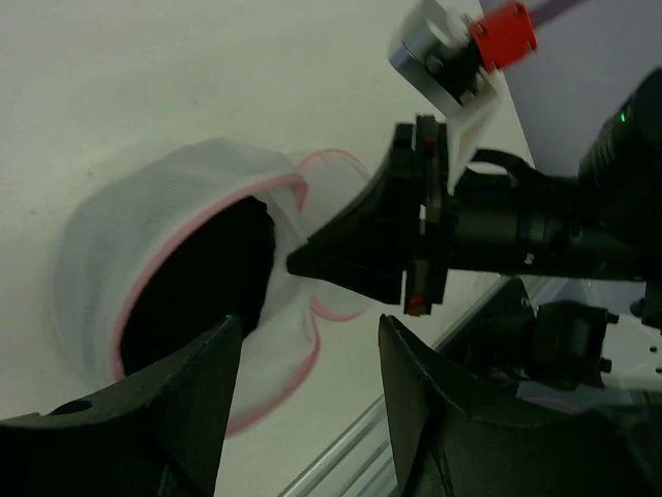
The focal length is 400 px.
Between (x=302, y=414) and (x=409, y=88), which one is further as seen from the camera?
(x=409, y=88)

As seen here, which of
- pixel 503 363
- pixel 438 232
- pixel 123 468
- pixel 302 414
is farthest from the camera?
pixel 503 363

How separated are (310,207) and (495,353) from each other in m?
0.276

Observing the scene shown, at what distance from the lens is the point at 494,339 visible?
0.471m

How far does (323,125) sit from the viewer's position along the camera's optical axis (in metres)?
0.401

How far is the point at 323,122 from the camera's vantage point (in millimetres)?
401

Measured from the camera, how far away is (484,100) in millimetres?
165

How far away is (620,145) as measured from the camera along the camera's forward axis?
14.9 cm

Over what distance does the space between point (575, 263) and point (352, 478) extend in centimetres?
31.1

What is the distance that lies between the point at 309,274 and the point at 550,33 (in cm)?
53.8

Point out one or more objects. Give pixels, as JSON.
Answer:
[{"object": "laundry bag", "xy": [134, 224]}]

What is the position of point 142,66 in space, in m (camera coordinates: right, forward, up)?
(-0.151, 0.309, 0.143)

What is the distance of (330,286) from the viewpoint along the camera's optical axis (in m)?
0.379

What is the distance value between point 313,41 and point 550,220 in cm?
30.8

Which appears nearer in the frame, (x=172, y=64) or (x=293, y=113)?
(x=172, y=64)

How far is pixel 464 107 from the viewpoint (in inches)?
6.57

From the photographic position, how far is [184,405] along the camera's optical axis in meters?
0.085

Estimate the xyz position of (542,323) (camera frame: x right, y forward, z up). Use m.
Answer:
(0.214, 0.418, -0.075)
